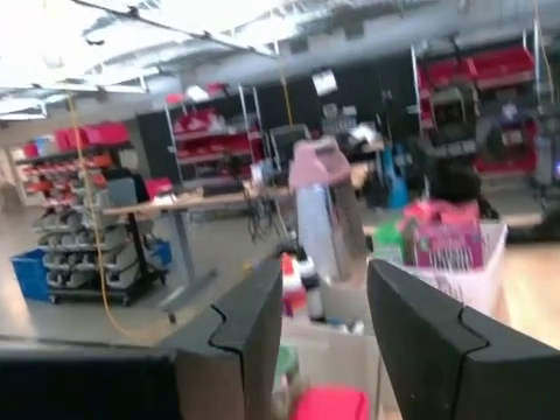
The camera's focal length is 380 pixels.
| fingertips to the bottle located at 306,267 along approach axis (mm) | 344 |
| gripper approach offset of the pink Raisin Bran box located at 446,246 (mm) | 310 |
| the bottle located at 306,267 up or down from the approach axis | down |
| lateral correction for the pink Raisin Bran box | right |
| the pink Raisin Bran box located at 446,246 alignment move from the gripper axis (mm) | right 171; down 134 |
